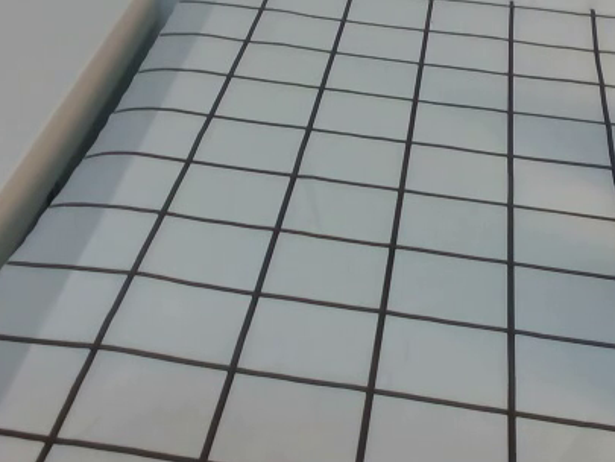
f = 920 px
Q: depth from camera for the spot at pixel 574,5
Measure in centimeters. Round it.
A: Roughly 50cm.
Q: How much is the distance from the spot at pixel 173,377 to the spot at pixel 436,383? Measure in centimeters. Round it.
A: ~8cm
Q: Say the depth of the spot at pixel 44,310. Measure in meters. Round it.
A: I'd say 0.31m.
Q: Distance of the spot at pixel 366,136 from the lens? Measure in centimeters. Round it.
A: 40cm.
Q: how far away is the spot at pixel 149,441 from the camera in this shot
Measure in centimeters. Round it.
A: I'd estimate 27cm.
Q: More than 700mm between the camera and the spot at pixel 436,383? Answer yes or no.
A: No
